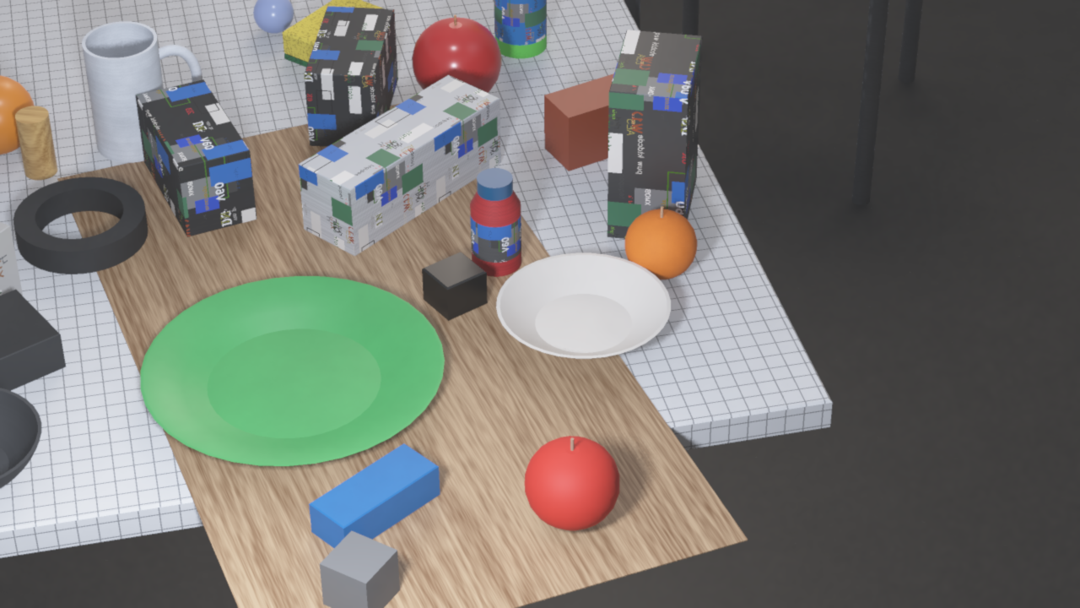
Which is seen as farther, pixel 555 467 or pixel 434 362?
pixel 434 362

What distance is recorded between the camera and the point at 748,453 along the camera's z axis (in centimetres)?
312.0

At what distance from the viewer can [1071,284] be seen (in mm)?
3420

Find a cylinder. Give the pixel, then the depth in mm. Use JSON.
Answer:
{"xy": [36, 143], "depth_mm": 2046}

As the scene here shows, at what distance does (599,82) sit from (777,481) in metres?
1.112

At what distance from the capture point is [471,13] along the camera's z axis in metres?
2.301

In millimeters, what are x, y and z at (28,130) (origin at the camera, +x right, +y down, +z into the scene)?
(-455, -154, 2037)

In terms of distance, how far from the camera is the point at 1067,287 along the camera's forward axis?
134.37 inches

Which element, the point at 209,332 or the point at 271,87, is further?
the point at 271,87

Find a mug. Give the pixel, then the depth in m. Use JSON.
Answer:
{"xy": [124, 78], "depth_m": 2.036}

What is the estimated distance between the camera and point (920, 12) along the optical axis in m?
3.797

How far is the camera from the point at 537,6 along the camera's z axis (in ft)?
7.226

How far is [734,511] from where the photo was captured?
9.930ft

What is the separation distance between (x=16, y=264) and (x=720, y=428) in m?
0.599

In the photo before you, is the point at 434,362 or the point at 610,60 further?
the point at 610,60

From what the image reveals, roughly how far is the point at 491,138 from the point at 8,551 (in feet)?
1.953

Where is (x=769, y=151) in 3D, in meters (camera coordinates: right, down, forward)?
(0.372, -0.247, 3.712)

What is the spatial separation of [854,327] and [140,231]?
5.202ft

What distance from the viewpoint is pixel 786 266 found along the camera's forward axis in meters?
3.461
